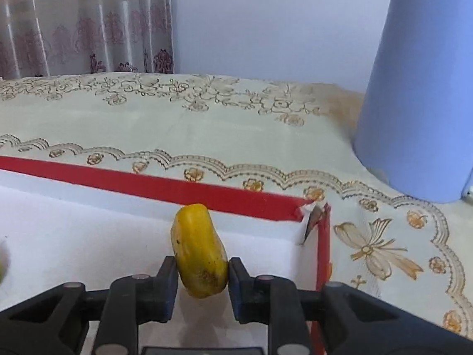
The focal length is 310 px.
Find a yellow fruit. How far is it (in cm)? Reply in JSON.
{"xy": [200, 253], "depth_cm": 12.6}
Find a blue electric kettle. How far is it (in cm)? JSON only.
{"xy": [441, 90], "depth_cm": 19.6}
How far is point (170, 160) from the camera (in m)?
0.293
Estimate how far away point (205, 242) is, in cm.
12.9
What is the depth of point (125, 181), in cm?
22.1
